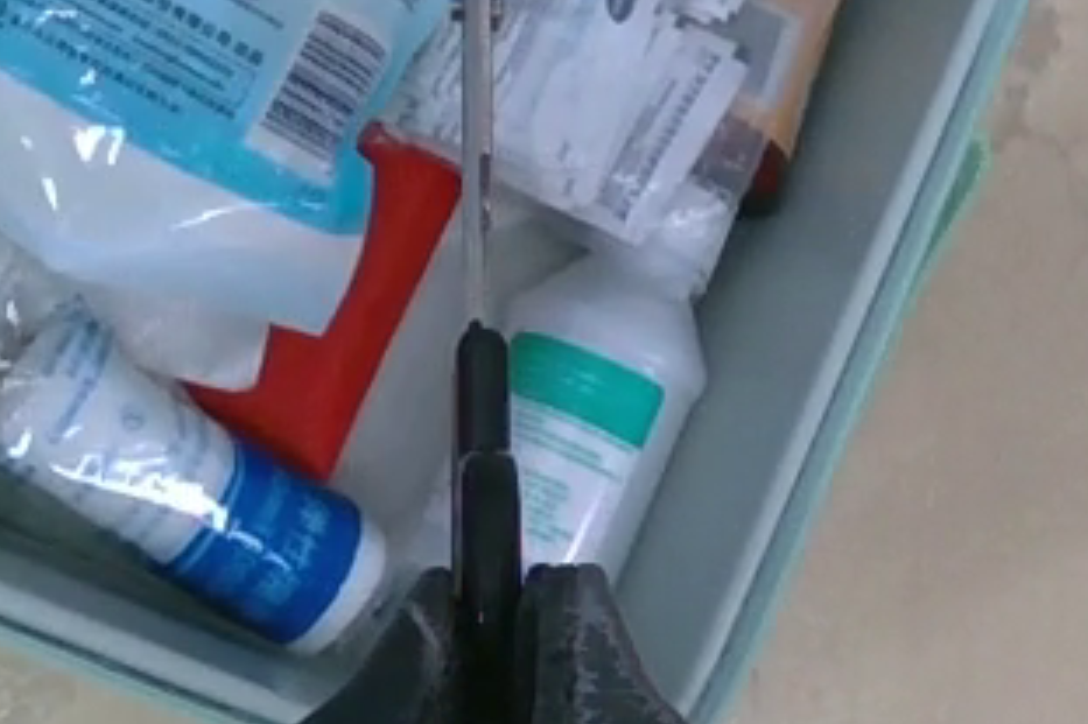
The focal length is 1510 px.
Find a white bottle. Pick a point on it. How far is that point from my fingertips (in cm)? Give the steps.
Where the fingertips would meet: pixel (524, 601), depth: about 14.8 cm
White bottle: pixel (103, 438), depth: about 27.1 cm
Ahead = object depth - fingertip depth = 27.1 - 14.8 = 12.3 cm
Right of the fingertips: about -8.2 cm
Down from the fingertips: about -0.8 cm
Total distance = sqrt(ahead^2 + right^2 + down^2) = sqrt(12.3^2 + (-8.2)^2 + (-0.8)^2) = 14.8 cm
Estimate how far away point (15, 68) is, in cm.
26.3
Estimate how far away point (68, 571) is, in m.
0.274
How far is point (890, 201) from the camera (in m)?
0.304
